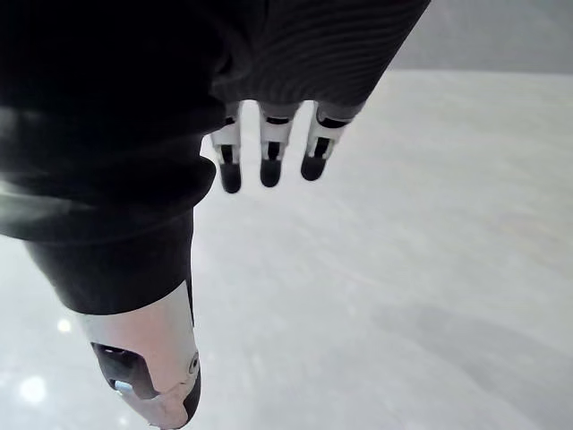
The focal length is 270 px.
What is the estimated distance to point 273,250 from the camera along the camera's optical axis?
295mm

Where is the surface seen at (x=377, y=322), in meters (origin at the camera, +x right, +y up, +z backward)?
(0.086, -0.088, -0.239)

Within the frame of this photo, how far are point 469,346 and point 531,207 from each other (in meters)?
0.203

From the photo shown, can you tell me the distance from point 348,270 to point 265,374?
123 mm

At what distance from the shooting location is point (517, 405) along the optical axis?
0.194m

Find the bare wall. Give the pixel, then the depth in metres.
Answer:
(430,270), 0.269 metres

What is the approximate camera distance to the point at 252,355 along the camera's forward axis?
22.8 cm

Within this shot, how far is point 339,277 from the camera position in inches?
10.62

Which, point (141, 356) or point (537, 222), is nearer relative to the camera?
point (141, 356)

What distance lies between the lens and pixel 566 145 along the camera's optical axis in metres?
0.379

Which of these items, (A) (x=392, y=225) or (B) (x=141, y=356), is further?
(A) (x=392, y=225)

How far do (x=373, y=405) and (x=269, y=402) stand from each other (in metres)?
0.078

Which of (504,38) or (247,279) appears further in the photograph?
(504,38)

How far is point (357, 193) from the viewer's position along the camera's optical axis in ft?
1.126

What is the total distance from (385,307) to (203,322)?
0.168m

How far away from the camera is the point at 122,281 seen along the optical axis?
6.0cm

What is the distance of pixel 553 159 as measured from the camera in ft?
1.185

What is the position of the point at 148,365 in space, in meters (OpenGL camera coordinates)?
(-0.038, -0.041, -0.077)
